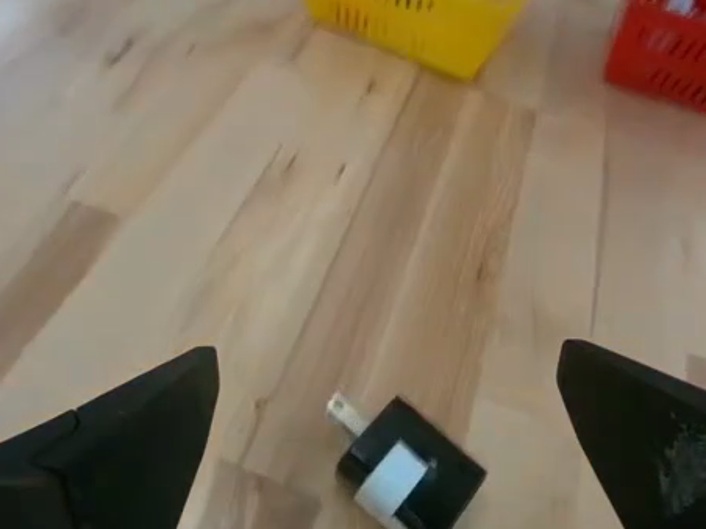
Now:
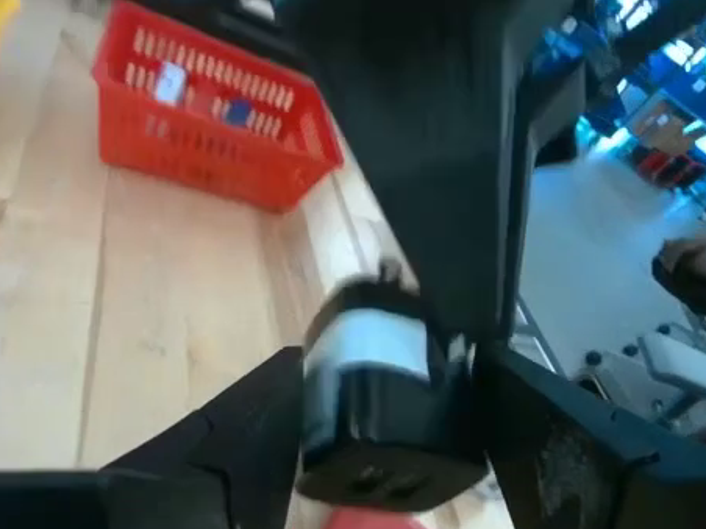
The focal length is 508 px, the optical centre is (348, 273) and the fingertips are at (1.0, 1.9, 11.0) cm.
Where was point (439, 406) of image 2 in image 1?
out of view
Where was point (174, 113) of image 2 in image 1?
[691, 24]
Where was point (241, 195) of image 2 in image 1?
out of view
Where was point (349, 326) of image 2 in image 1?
out of view
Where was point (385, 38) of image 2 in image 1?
out of view
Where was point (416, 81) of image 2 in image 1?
out of view
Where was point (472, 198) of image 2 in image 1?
out of view
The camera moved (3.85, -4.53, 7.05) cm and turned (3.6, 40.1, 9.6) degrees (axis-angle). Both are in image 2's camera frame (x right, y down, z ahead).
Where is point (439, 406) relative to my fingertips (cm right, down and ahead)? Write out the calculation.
Match in image 1: out of view, so can't triangulate
Depth ≈ 9.3 cm
Right of the camera = (x - centre x) × depth / focal length = (439 - 348) × 9.3 / 508 = 1.7 cm
Down from the camera = (y - centre y) × depth / focal length = (406 - 273) × 9.3 / 508 = 2.4 cm
From the fingertips = (right, down, depth) - fingertips = (1.7, 2.4, 9.3) - (1.0, 1.9, 11.0) = (0.7, 0.5, -1.7) cm
Is that point where the fingertips would close? yes
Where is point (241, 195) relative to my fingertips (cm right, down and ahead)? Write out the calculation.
Match in image 1: out of view, so can't triangulate
Depth ≈ 33.5 cm
Right of the camera = (x - centre x) × depth / focal length = (241 - 348) × 33.5 / 508 = -7.1 cm
Down from the camera = (y - centre y) × depth / focal length = (195 - 273) × 33.5 / 508 = -5.1 cm
From the fingertips = (right, down, depth) - fingertips = (-7.1, -5.1, 33.5) - (1.0, 1.9, 11.0) = (-8.1, -7.0, 22.5) cm
Is that point where the fingertips would close? no
